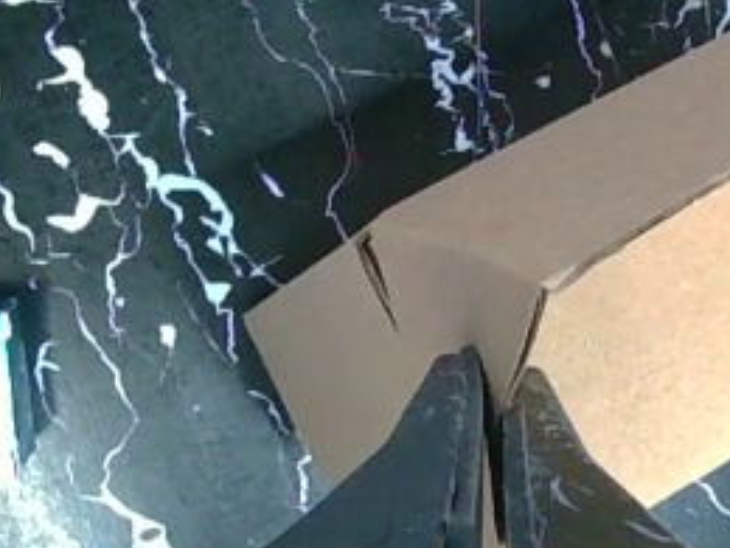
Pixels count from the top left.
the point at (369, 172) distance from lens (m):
0.377
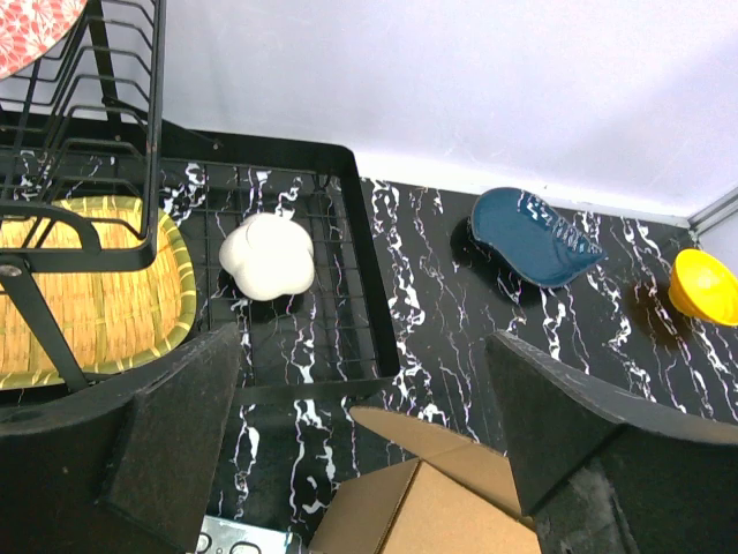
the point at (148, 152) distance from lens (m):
0.219
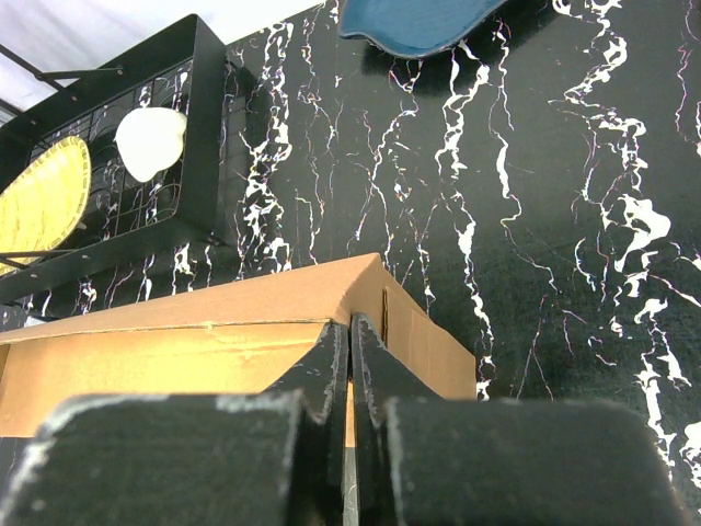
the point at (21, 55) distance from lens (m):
0.629
